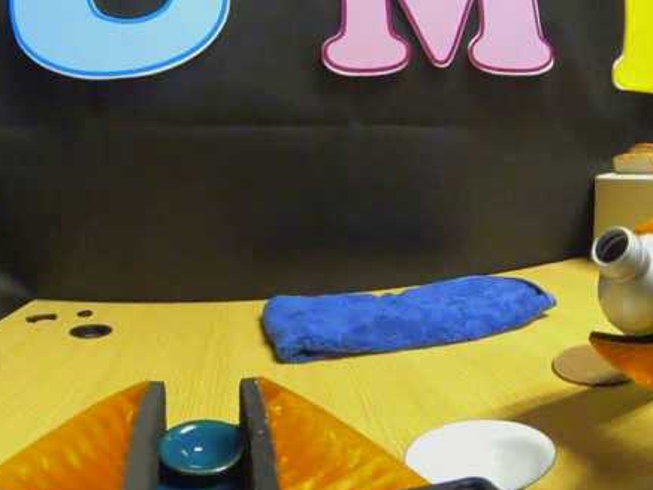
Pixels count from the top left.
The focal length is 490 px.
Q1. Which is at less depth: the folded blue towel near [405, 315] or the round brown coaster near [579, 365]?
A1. The round brown coaster, it seems.

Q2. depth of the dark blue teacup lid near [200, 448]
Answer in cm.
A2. The depth is 11.3 centimetres.

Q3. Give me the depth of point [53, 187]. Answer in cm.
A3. Close to 55.4 centimetres.

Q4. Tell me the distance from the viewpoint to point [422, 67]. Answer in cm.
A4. Somewhere near 60.3 centimetres.

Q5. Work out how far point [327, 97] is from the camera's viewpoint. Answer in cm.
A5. Around 59.1 centimetres.

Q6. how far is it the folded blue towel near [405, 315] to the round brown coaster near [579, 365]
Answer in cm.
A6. Around 21.8 centimetres.

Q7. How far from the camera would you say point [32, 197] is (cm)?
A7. The camera is 55.1 centimetres from point [32, 197].

